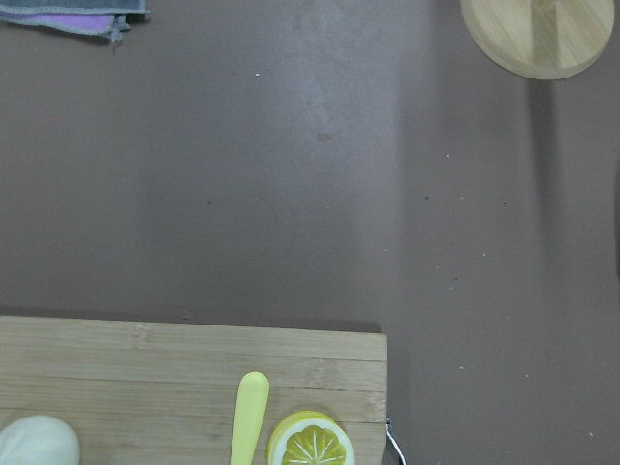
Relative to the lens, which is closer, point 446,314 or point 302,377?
point 302,377

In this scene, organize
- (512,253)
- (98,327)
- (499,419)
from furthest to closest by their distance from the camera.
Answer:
1. (512,253)
2. (499,419)
3. (98,327)

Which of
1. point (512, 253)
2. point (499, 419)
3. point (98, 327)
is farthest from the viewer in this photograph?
point (512, 253)

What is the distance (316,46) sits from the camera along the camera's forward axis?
40.6 centimetres

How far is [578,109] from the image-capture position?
414 millimetres

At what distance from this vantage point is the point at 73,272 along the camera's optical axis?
0.354m

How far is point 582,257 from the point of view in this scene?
38.8 cm

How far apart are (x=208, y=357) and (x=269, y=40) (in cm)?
27.8

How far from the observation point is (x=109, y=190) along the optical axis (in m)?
0.369

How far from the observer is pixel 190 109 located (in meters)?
0.386

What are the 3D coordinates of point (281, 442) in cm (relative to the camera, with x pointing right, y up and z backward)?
(-2.1, -14.7, -31.1)

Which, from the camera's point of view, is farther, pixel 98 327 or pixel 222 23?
pixel 222 23

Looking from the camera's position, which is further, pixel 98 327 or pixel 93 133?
pixel 93 133

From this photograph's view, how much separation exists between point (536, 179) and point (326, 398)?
0.859ft

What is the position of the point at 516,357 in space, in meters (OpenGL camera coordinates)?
(0.169, -0.104, -0.368)

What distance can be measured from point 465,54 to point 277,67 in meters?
0.175

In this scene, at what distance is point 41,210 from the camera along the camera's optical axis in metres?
0.361

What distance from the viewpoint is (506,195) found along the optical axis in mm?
393

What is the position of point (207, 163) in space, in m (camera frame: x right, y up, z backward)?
(-0.087, 0.057, -0.379)

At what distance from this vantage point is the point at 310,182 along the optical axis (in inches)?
15.05

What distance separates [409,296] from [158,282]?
20.4 centimetres

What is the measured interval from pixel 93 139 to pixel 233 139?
11.6cm

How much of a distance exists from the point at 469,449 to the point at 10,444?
0.326 metres
